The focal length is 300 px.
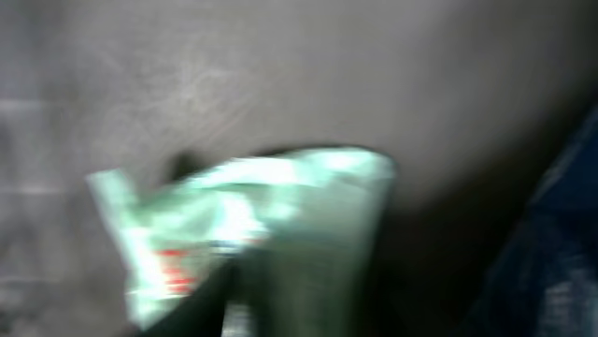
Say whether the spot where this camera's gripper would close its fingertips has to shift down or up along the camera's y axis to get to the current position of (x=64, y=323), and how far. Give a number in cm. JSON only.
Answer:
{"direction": "down", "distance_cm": 3.1}

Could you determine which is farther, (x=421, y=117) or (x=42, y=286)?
(x=42, y=286)

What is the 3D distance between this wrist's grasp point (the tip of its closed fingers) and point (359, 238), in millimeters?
23

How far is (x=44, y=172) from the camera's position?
0.11m

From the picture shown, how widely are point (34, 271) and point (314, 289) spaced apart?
0.11 meters

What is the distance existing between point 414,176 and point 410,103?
2.3 centimetres

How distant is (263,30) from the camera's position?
88mm

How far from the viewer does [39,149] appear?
0.10 metres

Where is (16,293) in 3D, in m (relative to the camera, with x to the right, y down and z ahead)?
(-0.116, 0.050, 0.122)

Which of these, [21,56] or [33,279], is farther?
[33,279]

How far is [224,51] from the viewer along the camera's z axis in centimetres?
9.0

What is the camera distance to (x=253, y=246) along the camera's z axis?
0.319ft

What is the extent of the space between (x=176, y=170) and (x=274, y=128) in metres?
0.04

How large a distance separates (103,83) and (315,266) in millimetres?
90

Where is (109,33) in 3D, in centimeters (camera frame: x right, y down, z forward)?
(-5.9, -4.1, 9.2)

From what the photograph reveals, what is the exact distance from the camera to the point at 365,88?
90mm

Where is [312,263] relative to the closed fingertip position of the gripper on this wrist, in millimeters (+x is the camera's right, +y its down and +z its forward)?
(5, -3, 2)

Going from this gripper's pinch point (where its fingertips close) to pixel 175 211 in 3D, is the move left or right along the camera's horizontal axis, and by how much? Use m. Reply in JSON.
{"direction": "left", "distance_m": 0.040}

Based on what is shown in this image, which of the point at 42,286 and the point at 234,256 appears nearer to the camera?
the point at 234,256

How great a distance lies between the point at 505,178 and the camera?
0.09 meters

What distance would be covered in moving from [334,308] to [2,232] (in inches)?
5.03

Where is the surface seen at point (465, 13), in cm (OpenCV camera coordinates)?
(4.5, -4.2, 8.2)

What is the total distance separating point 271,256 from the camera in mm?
98

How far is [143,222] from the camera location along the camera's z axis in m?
0.10
